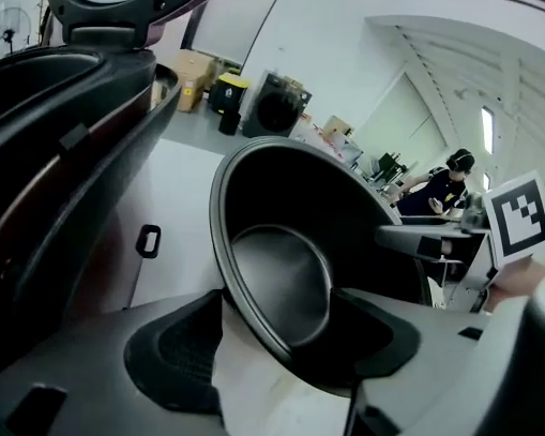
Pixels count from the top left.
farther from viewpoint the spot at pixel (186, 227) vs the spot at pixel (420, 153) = spot at pixel (420, 153)
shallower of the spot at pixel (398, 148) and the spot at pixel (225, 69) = spot at pixel (225, 69)
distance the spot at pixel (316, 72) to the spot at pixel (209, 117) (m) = 1.76
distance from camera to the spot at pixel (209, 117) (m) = 1.88
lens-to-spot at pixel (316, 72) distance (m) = 1.90
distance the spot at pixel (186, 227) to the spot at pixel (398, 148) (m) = 4.71
